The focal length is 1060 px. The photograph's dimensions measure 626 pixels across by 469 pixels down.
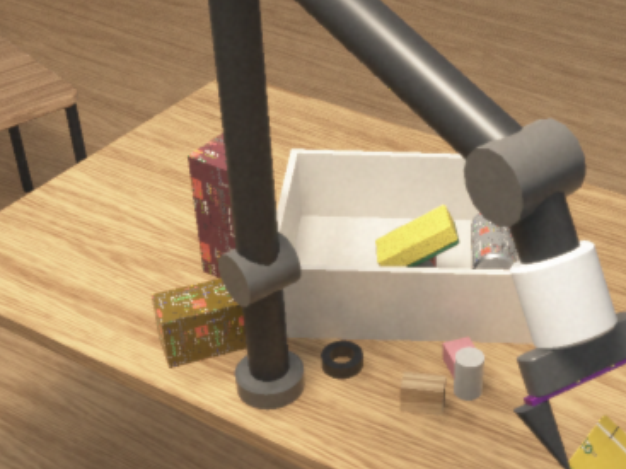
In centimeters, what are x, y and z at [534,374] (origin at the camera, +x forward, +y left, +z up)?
(82.1, -17.5, -11.1)

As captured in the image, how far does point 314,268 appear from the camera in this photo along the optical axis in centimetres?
140.0

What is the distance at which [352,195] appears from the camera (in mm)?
1672

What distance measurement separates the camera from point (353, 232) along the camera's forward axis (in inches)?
65.42

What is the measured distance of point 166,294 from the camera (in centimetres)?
143.5

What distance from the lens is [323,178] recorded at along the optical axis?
5.444ft

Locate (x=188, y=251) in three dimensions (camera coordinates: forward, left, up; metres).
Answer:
(1.646, 0.187, -0.026)

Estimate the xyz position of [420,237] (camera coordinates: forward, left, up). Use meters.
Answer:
(1.422, -0.144, -0.005)

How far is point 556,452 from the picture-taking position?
83.2 centimetres

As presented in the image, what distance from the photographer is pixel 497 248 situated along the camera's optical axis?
1503mm

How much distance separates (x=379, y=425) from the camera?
132.7 centimetres

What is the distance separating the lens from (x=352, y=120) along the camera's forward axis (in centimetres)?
195.5
